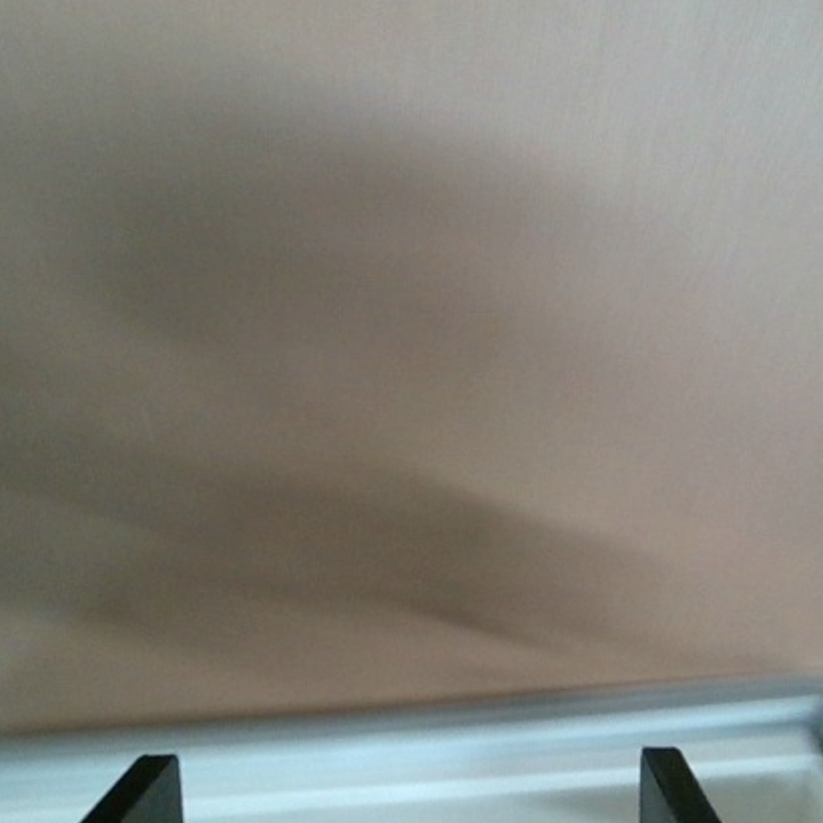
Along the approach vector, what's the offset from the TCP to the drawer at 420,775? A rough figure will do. ~6 centimetres.
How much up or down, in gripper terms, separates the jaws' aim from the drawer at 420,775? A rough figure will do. 3 centimetres down.
